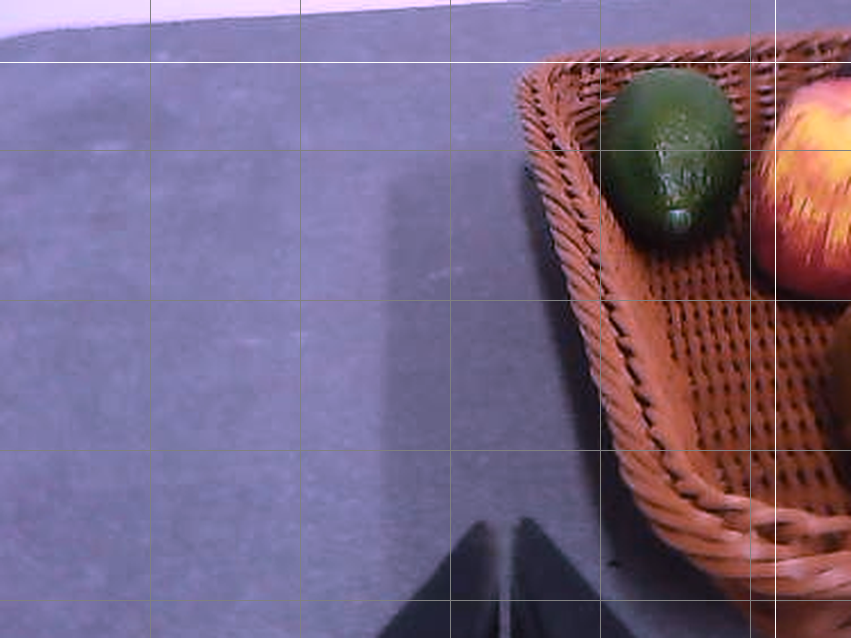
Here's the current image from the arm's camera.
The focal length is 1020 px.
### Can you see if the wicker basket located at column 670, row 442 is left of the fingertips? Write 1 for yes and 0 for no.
0

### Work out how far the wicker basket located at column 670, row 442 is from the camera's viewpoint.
22.1 cm

